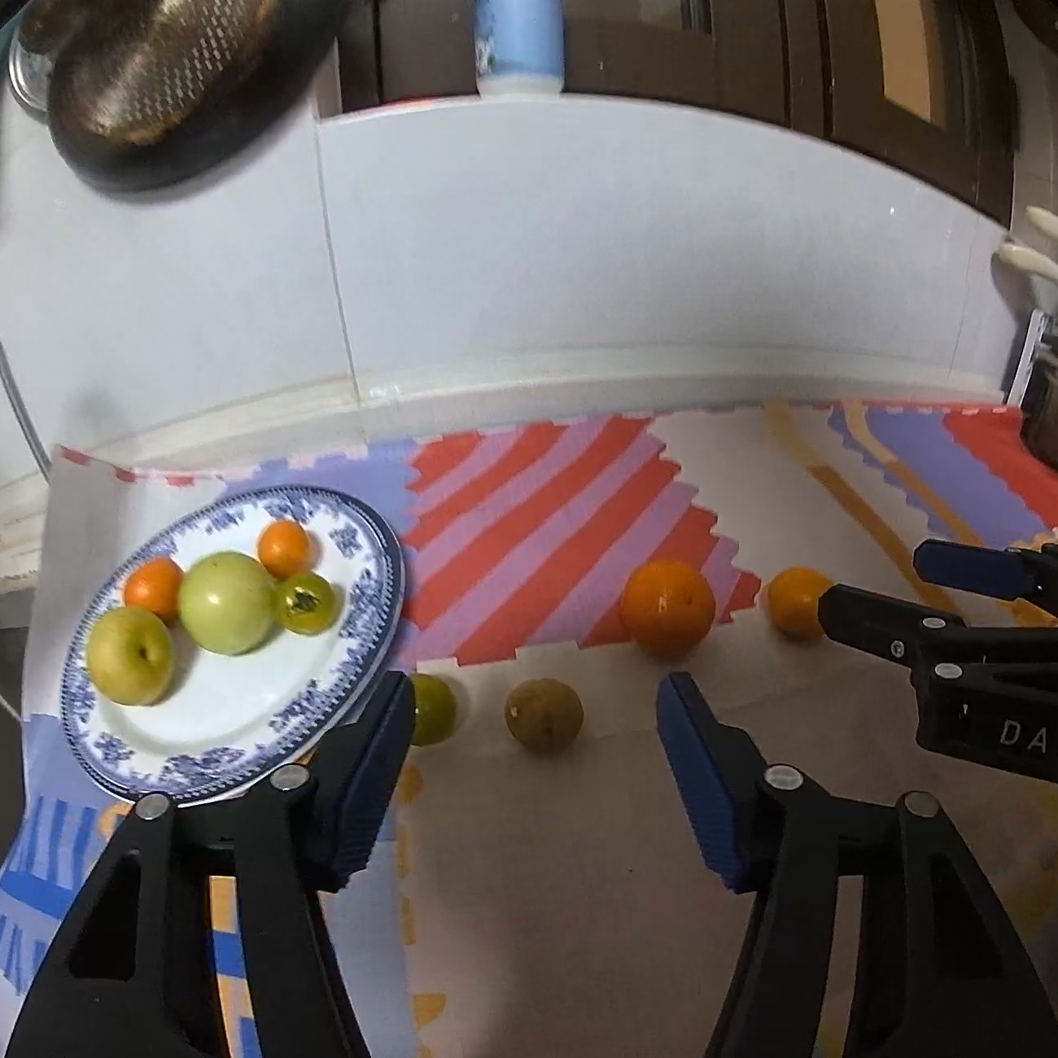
[request] What would you say the width of the small orange located at 665,604 is (cm)? Reply in plain English.
[reply] Around 4.0 cm across.
[request] I'd like to know the distance between the green apple located at 127,652 and the plate located at 231,718. Answer in cm. Reply in plain English.
[reply] approx 6.0 cm
[request] What depth does the camera see the green apple located at 127,652 at (cm)? Reply in plain English.
[reply] Estimated at 16.8 cm.
